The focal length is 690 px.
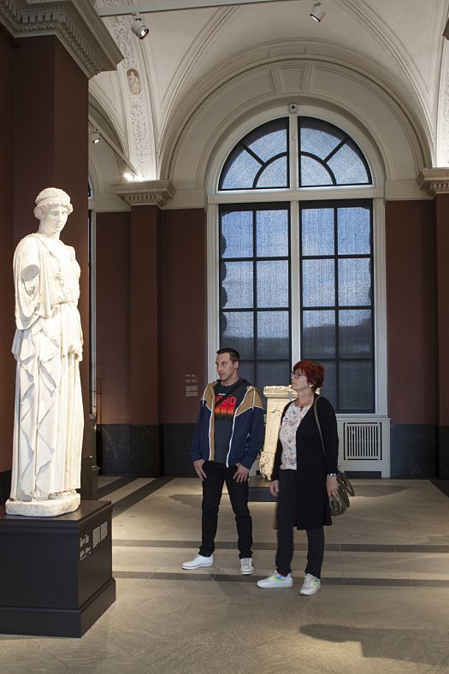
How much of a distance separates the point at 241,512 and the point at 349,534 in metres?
1.95

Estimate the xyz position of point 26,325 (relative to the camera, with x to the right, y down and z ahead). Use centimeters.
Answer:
(-120, -7, 414)

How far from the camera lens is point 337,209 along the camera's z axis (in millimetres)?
11414

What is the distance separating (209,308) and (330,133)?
11.7ft

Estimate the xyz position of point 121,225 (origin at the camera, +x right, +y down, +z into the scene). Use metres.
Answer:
(-1.75, -1.89, 11.63)

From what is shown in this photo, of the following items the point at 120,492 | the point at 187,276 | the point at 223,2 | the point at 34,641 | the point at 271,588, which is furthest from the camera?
the point at 187,276

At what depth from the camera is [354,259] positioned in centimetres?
1135

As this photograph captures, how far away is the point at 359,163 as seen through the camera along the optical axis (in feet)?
37.7

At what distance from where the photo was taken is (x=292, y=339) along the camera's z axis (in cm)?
1134

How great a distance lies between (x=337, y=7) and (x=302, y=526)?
802 centimetres

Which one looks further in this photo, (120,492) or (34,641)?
(120,492)

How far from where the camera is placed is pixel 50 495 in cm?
411

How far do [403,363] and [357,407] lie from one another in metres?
1.03

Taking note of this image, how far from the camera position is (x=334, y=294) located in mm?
11352

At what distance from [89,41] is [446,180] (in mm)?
6346

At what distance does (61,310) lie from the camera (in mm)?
4242

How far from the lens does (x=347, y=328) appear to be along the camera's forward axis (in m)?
11.3

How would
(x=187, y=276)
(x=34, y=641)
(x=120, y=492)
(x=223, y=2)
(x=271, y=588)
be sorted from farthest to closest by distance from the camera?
(x=187, y=276)
(x=120, y=492)
(x=223, y=2)
(x=271, y=588)
(x=34, y=641)

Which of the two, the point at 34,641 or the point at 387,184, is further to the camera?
the point at 387,184

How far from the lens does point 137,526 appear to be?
23.5 feet

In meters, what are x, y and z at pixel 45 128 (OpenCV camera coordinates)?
(-1.44, -1.68, 5.54)

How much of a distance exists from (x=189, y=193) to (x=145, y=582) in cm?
766
